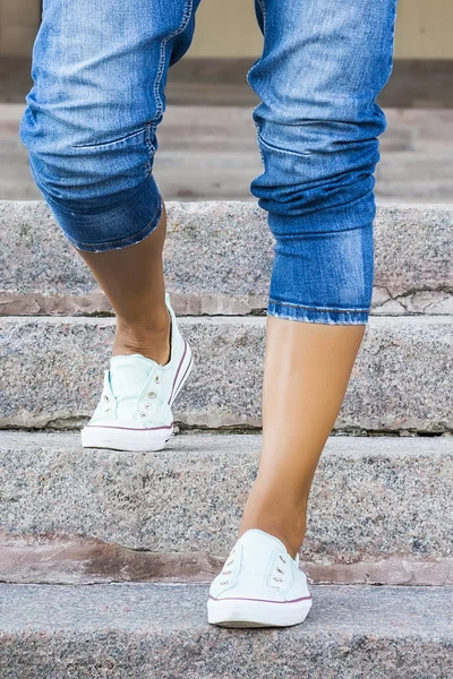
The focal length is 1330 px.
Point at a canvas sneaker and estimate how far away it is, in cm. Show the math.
Position in the image: (139, 398)
Opposite edges: (105, 447), (181, 336)
Size in pixels = √((181 - 105)² + (447 - 336)²) = 135 px
Actual size ≈ 14.5 cm
Depth = focal length · actual size / size in pixels = 1330 · 14.5 / 135 = 142.9 cm
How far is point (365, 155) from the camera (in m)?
1.24
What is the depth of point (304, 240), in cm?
123.8
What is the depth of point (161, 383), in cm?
146.3
